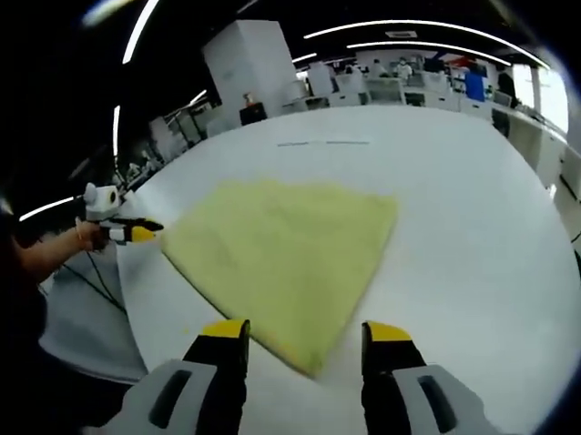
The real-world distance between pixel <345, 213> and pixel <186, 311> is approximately 0.230 m.
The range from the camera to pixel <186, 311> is 0.188 m.
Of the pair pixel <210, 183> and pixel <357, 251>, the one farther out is pixel <210, 183>.
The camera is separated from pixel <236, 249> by 0.246 m.
